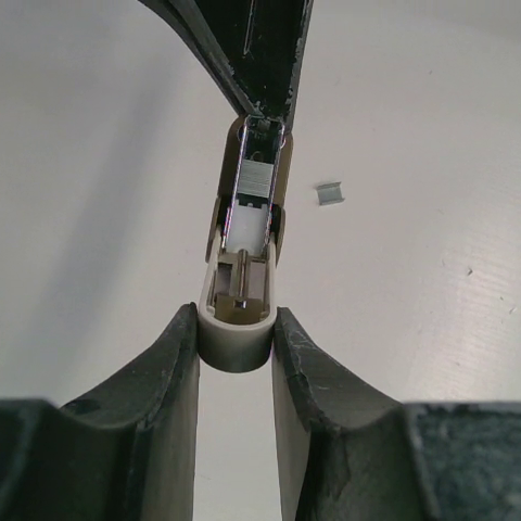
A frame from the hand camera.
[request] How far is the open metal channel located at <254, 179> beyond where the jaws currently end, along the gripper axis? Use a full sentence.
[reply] Ignoring sideways offset, the open metal channel located at <254, 179> is ahead of the fingertips along the gripper's axis by 52 millimetres.
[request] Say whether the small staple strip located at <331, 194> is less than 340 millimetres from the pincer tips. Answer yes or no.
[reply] Yes
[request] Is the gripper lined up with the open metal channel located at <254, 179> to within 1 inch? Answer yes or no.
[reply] Yes
